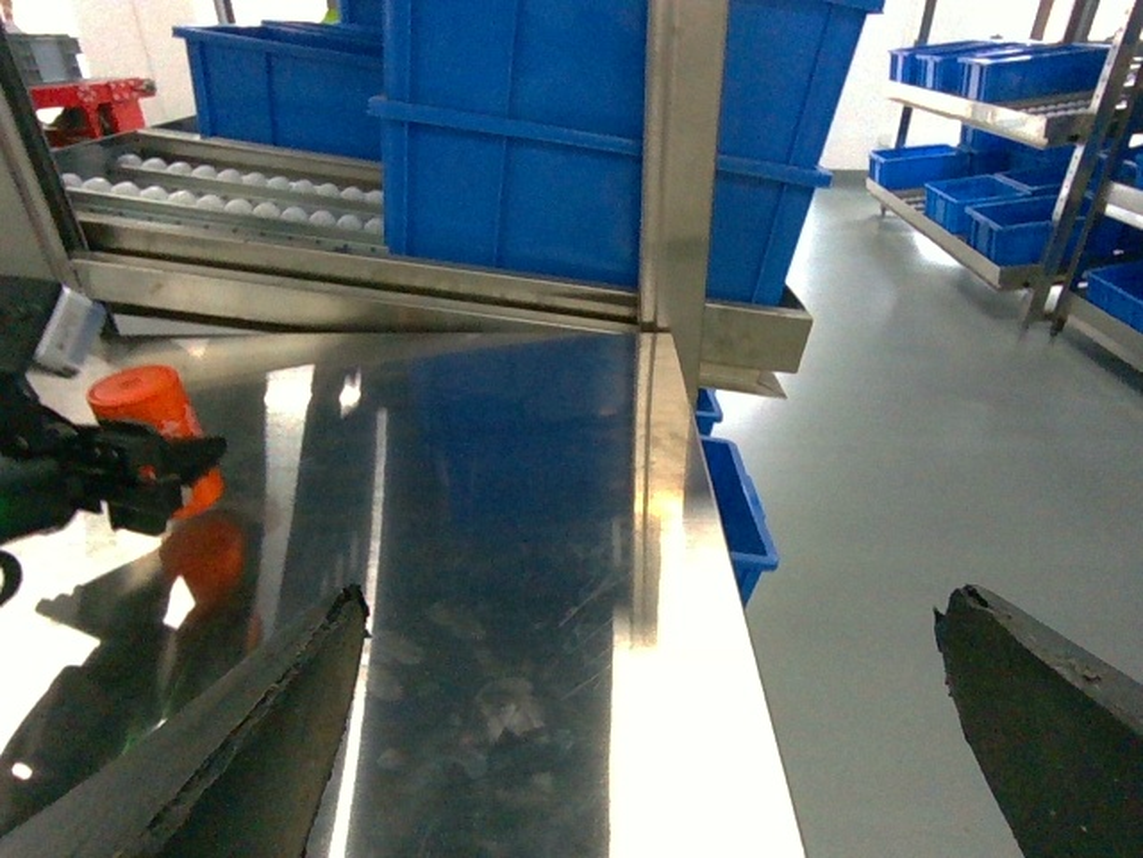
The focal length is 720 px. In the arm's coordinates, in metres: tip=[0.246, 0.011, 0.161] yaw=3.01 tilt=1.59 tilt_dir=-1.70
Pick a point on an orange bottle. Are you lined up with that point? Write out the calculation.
Orange bottle: at (147, 403)
Where the gripper would land if it went straight down: below the image
Gap right in the image ~ -0.261 m
Gap up in the image ~ 0.282 m
Image right, in the arm's axes = (cos(yaw), sin(yaw)) = (cos(3.01), sin(3.01)) = (-0.991, 0.131)
Image up, in the arm's axes = (-sin(yaw), cos(yaw)) = (-0.131, -0.991)
Move = gap right * image right + gap up * image up = -0.261 * (-0.991, 0.131) + 0.282 * (-0.131, -0.991) = (0.222, -0.314) m
New position = tip + move = (0.246, 0.011) + (0.222, -0.314) = (0.468, -0.303) m
Distance to move = sqrt(0.222**2 + (-0.314)**2) = 0.385 m
Lined up (within 0.02 m)? 0.385 >= 0.02, so no
